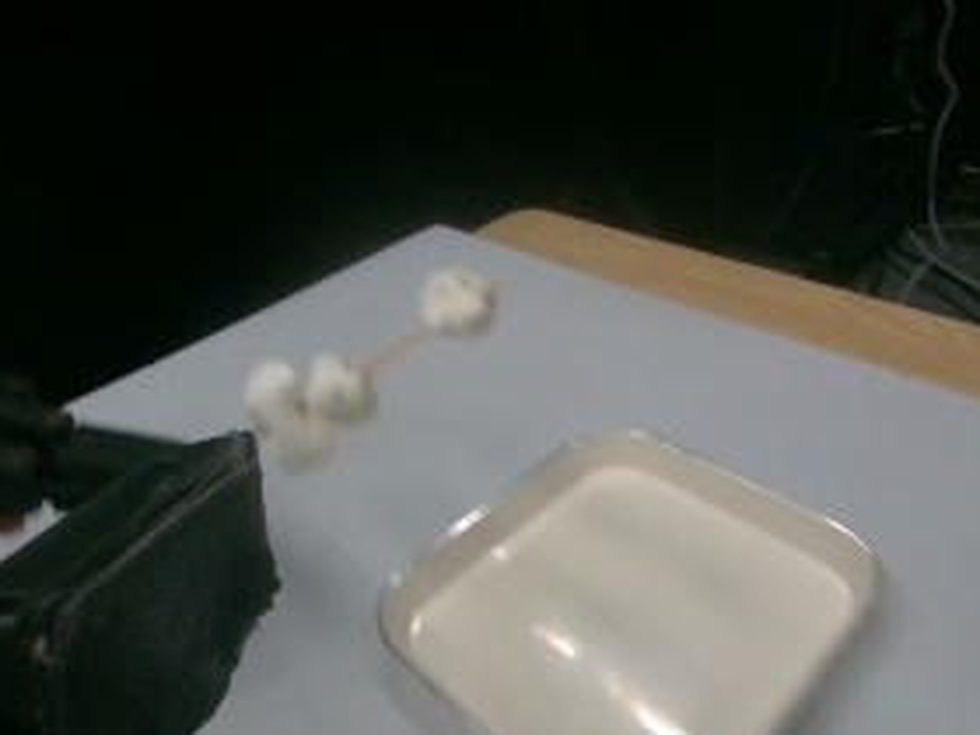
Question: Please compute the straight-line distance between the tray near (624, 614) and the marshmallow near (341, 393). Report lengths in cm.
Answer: approximately 14.4 cm

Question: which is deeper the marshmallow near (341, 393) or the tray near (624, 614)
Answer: the tray

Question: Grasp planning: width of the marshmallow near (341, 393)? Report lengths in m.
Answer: approximately 0.017 m

